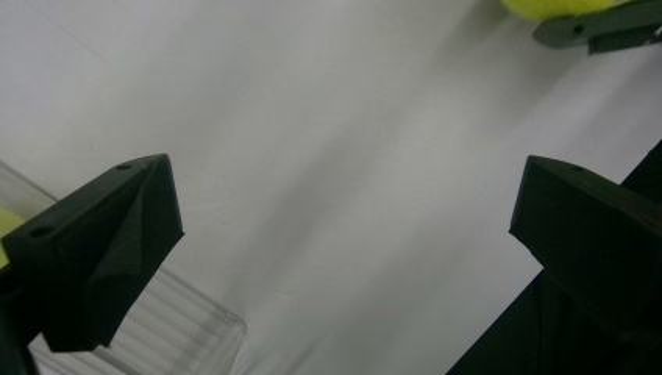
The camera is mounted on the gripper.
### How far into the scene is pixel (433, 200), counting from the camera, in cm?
19.7

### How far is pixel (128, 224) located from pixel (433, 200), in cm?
16.4

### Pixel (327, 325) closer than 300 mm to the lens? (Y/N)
Y.

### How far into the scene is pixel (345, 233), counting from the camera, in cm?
19.9

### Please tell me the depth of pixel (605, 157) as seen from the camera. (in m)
0.195

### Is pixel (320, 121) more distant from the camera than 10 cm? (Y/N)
Y.

